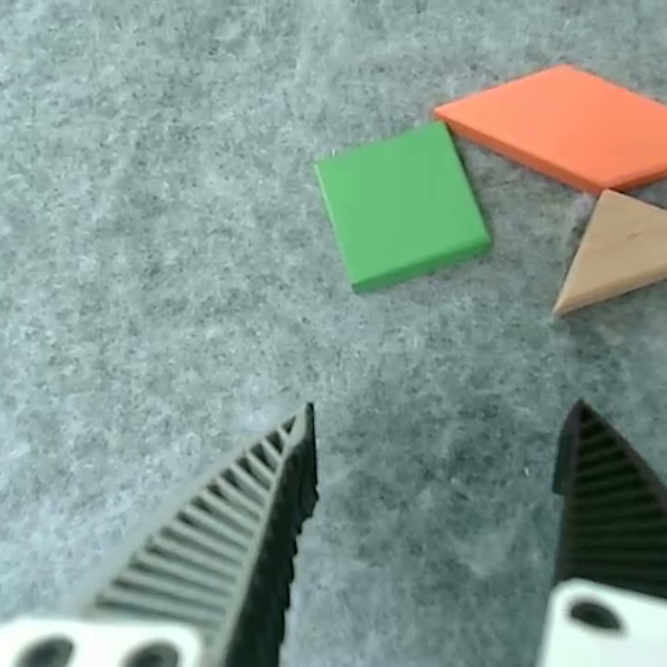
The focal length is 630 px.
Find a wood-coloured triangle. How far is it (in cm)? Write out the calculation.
Pixel: (645, 249)
Opposite edges: (621, 193), (652, 283)
Apparent size = sqrt((652 - 621)^2 + (283 - 193)^2) = 95 px
Actual size: about 2.1 cm
Distance = focal length * actual size / apparent size = 630 * 2.1 / 95 = 13.9 cm
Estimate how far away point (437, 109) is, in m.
0.15
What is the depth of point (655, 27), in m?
0.15
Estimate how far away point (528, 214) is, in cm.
14.7
